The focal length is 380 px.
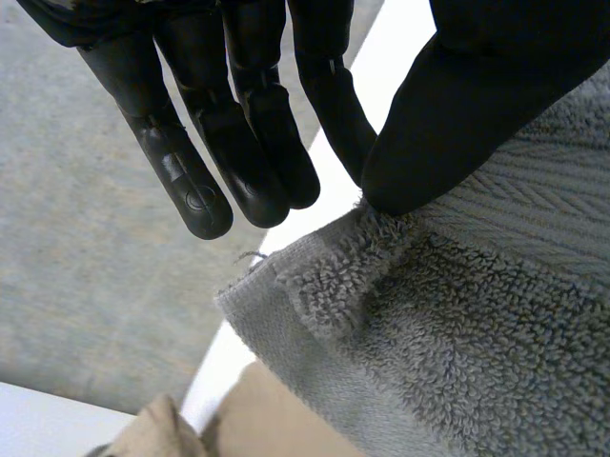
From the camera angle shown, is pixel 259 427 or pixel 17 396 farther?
pixel 17 396

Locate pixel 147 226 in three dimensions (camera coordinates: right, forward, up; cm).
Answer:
(-22.4, 52.7, 0.8)

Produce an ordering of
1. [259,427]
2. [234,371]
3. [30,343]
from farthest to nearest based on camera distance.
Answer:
[30,343] > [234,371] > [259,427]

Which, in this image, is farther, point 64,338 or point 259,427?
point 64,338

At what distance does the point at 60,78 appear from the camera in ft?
1.537

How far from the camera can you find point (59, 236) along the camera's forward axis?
49.5cm

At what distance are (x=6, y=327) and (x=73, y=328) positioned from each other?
0.079 meters

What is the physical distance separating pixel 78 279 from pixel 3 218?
117 mm

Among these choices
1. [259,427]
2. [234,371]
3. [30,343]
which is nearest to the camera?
[259,427]

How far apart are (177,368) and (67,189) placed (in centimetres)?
30.2

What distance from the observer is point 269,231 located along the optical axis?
574mm

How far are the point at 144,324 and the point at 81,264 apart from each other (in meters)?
0.121

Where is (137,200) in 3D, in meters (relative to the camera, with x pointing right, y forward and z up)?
(-0.234, 0.519, 0.044)

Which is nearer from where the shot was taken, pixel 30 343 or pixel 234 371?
pixel 234 371

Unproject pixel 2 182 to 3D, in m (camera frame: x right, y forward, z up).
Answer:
(-0.381, 0.466, 0.062)

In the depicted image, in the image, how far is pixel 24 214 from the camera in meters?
0.479

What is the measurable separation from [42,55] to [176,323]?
39.3 centimetres

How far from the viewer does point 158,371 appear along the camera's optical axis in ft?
1.846

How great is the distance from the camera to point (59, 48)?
46.4 cm

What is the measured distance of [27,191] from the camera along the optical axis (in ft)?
1.561

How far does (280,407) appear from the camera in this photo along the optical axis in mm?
267

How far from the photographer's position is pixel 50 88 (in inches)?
18.37

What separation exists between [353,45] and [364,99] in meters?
0.184
